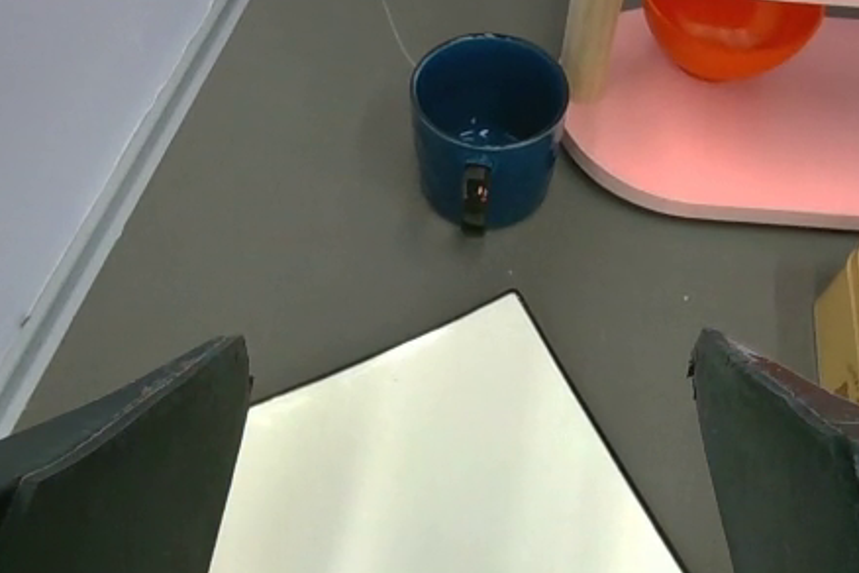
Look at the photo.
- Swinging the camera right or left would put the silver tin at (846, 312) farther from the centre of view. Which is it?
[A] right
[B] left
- [B]
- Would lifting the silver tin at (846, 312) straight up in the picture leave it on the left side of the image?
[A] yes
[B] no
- [B]
